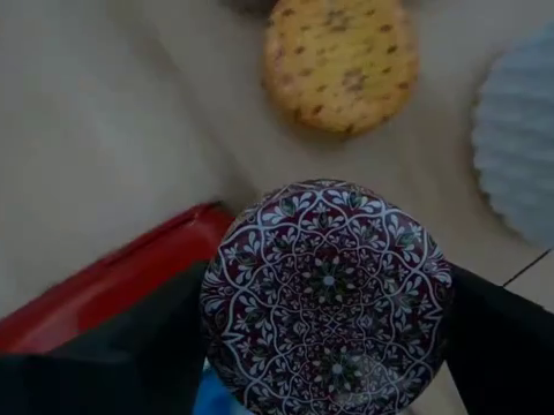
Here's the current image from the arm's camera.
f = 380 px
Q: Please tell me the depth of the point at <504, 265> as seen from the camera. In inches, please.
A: 7.6 in.
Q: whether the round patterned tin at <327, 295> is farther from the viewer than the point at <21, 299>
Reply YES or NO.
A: NO.
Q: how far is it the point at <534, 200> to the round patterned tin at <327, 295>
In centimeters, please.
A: 12.6 cm.
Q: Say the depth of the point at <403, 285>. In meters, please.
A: 0.082 m.
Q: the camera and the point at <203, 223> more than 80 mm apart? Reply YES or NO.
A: YES.
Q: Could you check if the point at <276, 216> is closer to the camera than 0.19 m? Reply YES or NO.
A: YES.
